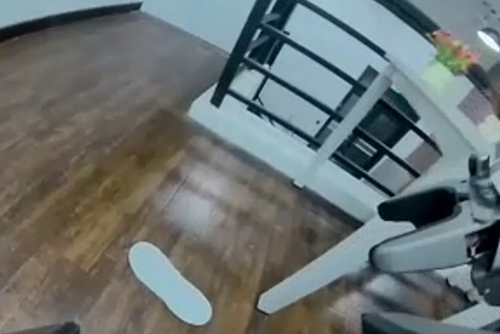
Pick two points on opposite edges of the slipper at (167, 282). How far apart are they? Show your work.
Actual size ≈ 35.5 cm
Edge pixels: (131, 247), (208, 323)
Apparent size = √((208 - 131)² + (323 - 247)²) = 108 px
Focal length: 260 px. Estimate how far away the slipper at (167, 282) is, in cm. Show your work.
Distance from the camera = focal length · actual size / apparent size = 260 · 35.5 / 108 = 85.5 cm
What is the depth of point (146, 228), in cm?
92.1
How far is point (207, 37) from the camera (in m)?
2.522
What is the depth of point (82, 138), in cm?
106.1
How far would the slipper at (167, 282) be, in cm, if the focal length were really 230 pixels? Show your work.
Distance from the camera = focal length · actual size / apparent size = 230 · 35.5 / 108 = 75.6 cm
